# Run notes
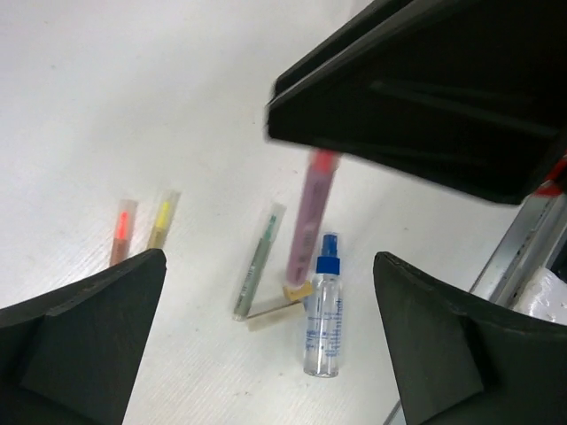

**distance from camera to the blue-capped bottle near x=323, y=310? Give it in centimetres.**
31.5 centimeters.

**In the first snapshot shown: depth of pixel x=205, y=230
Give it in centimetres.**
33.8 centimeters.

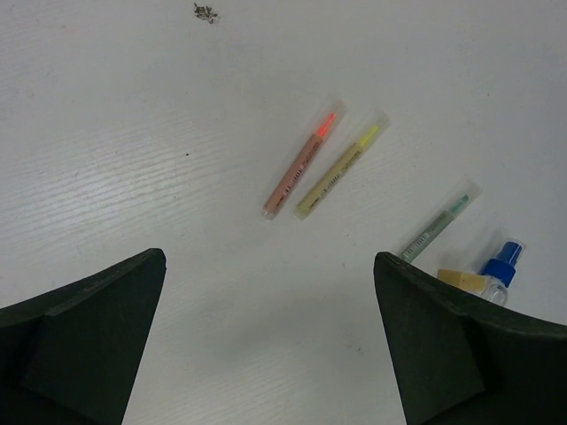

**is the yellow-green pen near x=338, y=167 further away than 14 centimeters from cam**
Yes.

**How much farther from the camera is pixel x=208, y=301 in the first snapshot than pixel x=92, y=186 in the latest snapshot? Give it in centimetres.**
5.5 centimeters.

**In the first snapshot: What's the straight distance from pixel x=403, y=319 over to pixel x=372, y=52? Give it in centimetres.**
8.2 centimeters.

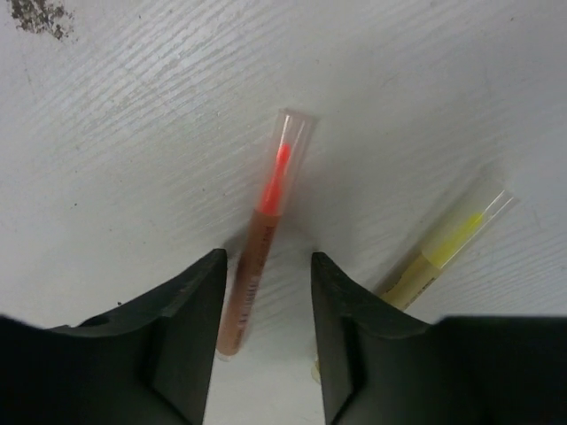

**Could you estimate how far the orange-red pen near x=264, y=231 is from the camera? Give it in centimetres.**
14.3 centimeters.

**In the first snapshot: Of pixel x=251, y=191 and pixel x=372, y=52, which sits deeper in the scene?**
Pixel x=251, y=191.

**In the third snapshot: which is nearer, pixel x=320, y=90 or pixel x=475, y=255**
Pixel x=320, y=90.

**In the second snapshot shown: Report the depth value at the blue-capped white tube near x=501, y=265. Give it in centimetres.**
29.3 centimeters.

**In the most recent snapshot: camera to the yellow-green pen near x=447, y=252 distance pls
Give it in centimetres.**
14.0 centimeters.

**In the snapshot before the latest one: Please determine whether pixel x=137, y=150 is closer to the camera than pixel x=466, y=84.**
Yes.

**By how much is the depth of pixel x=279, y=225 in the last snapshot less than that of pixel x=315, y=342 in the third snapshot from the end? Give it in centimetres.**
17.4 centimeters.

